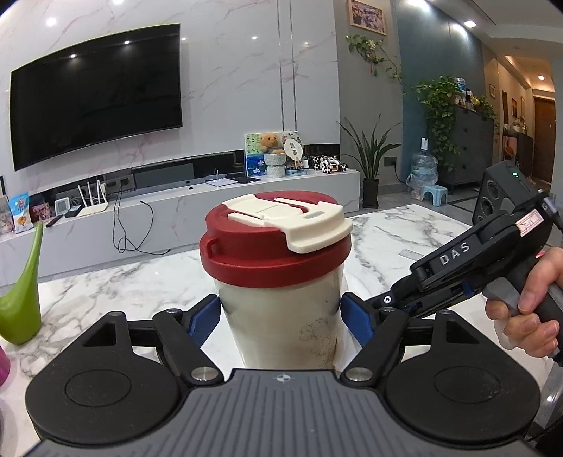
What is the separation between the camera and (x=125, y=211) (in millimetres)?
1227

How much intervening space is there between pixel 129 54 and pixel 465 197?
3080 mm

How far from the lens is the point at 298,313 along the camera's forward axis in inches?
4.46

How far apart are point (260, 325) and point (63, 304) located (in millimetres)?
435

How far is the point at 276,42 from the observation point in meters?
1.44

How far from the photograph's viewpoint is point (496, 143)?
101.13 inches

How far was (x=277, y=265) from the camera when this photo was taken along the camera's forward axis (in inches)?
4.01

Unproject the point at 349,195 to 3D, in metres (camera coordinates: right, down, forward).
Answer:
(0.469, -0.280, 1.805)

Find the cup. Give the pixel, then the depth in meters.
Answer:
[281, 309], 0.111 meters

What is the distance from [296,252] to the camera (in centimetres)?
10.6

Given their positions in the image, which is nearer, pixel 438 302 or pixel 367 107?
pixel 438 302

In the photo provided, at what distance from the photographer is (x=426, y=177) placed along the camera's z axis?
2132mm

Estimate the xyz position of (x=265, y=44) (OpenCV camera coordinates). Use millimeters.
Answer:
(-119, -1272, 1419)

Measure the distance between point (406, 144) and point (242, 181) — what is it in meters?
1.63

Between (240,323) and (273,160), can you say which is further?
(273,160)

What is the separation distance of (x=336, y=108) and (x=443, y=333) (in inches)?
79.56

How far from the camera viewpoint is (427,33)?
72.19 inches

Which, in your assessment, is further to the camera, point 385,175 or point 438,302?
point 385,175
